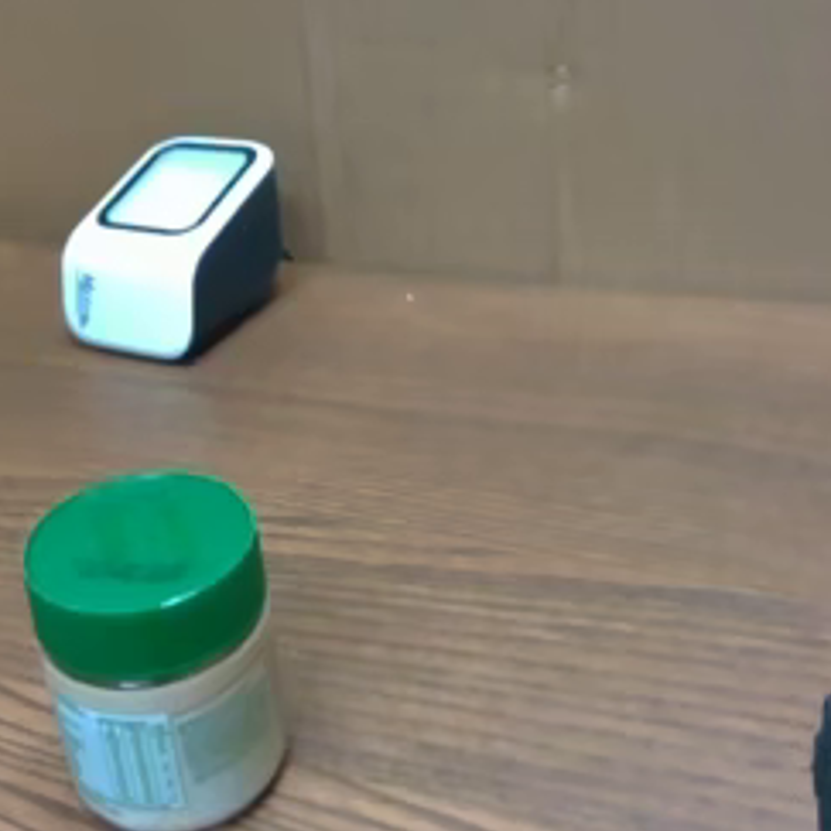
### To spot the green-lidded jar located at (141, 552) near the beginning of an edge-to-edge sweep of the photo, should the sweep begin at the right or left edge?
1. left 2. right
1

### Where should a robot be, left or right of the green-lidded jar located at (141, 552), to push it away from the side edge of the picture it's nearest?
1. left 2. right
1

